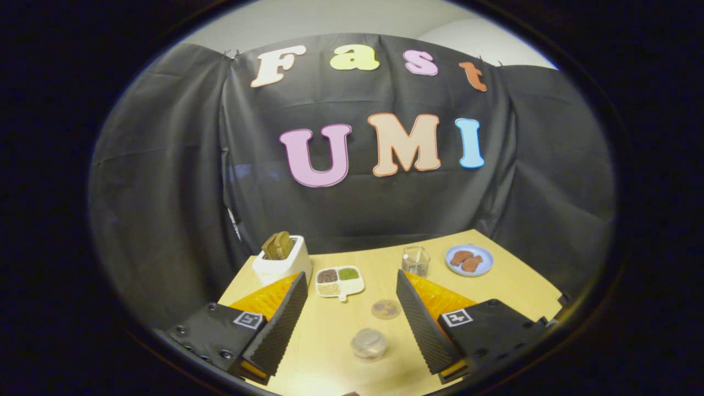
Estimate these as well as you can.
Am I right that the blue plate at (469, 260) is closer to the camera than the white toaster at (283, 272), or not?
no
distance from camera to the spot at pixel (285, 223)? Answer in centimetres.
79.6
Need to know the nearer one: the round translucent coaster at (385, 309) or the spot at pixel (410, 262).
round translucent coaster at (385, 309)
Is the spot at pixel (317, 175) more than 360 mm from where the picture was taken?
yes
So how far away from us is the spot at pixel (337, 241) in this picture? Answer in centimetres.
84.7
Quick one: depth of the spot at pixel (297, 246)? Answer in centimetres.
50.3
